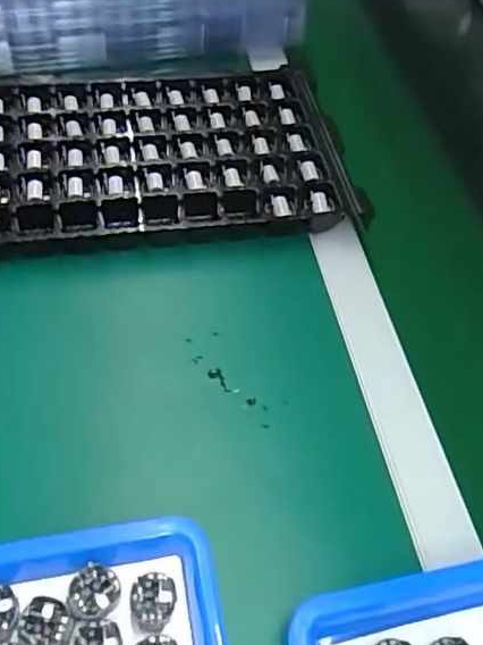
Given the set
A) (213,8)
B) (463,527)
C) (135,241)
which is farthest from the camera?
(213,8)

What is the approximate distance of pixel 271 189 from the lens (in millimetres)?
528

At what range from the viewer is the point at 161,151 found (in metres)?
0.545

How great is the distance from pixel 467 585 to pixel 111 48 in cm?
54.1

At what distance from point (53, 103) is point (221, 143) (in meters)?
0.160

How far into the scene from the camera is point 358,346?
1.541 ft

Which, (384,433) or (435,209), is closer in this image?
(384,433)

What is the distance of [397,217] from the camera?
140.9cm

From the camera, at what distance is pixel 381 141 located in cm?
136.6

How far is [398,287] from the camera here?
1.397 meters

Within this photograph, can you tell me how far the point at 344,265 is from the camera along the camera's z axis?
20.03 inches

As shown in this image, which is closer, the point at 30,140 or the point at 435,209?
the point at 30,140

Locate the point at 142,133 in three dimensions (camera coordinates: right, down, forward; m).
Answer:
(-0.087, -0.168, 0.553)

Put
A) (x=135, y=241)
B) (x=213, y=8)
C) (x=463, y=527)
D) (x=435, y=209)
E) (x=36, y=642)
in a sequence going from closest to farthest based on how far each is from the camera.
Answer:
(x=36, y=642)
(x=463, y=527)
(x=135, y=241)
(x=213, y=8)
(x=435, y=209)

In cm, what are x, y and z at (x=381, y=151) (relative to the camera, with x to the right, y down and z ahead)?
(30.3, -37.3, 137.2)

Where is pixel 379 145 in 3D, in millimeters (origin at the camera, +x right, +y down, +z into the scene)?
(298, -385, 1370)

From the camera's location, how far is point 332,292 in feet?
1.653

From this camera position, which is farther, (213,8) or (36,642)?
(213,8)

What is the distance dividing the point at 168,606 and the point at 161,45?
1.664 ft

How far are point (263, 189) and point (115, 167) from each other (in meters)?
0.124

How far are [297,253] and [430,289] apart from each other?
0.929 meters

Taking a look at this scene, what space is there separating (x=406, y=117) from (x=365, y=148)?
10.3cm

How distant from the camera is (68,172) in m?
0.514
